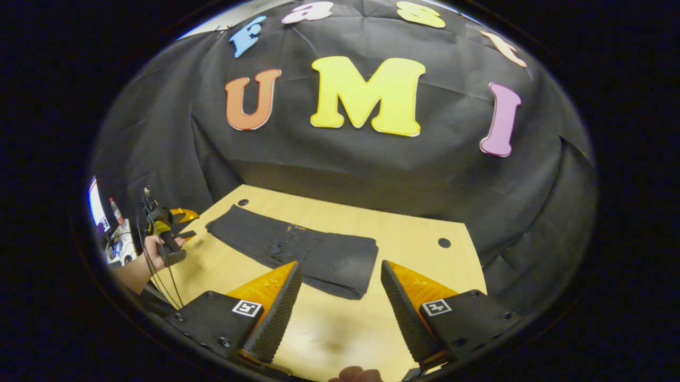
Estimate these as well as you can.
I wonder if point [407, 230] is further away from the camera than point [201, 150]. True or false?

false

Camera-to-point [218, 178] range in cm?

79.0 cm

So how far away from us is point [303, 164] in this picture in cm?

61.8 cm

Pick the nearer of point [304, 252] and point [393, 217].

point [304, 252]

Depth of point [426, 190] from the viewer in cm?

56.0 cm

